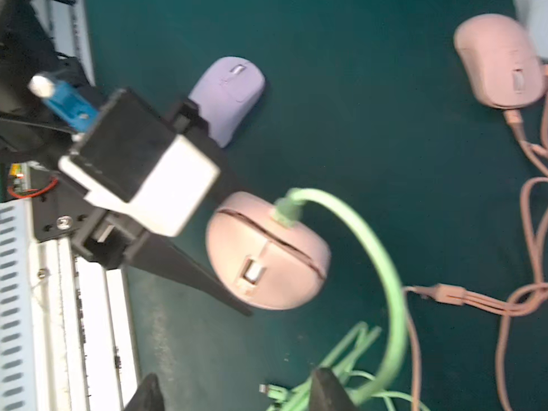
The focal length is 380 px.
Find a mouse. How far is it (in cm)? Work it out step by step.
Pixel: (270, 260)
Edge pixels: (209, 221), (318, 291)
Span in the image = √((318 - 209)² + (291 - 221)²) = 130 px
Actual span ≈ 6.3 cm
Depth = focal length · actual span / span in the image = 380 · 6.3 / 130 = 18.4 cm
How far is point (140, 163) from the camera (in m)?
0.13
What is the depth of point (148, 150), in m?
0.13
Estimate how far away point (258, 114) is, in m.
0.42
